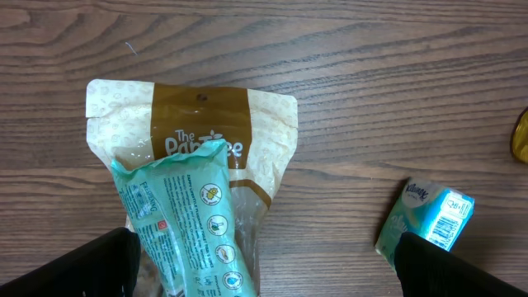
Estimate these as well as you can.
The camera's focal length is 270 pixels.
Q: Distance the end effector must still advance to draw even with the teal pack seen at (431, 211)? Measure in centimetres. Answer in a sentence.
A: The teal pack seen at (431, 211) lies ahead of the gripper tips, along the gripper axis, by 8.4 centimetres.
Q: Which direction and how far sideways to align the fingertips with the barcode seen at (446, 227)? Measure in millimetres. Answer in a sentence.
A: The horizontal offset in the image from the tool tip to the barcode seen at (446, 227) is 131 millimetres to the right.
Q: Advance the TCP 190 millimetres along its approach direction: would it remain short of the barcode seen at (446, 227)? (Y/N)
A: N
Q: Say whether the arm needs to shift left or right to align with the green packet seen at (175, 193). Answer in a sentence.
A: The green packet seen at (175, 193) lies to the gripper's left.
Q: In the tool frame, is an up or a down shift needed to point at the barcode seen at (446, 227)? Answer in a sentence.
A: In the gripper frame, the vertical direction toward the barcode seen at (446, 227) is down.
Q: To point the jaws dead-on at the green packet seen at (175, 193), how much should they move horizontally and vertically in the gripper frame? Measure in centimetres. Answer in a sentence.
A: Aligning the claw with the green packet seen at (175, 193) in the gripper's own frame takes 5.2 centimetres to the left and 2.1 centimetres down.
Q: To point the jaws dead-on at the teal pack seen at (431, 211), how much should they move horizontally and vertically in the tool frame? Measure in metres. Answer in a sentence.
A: To center the teal pack seen at (431, 211) on the tool axis, the gripper moves 0.122 metres to the right and 0.054 metres down.
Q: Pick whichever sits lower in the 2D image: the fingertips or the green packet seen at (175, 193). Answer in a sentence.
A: In the 2D image, the fingertips appear lower than the green packet seen at (175, 193).
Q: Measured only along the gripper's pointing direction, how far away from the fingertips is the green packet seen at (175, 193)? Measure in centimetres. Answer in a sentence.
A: The forward offset of the green packet seen at (175, 193) from the gripper's fingertips along the tool axis is 6.0 centimetres.
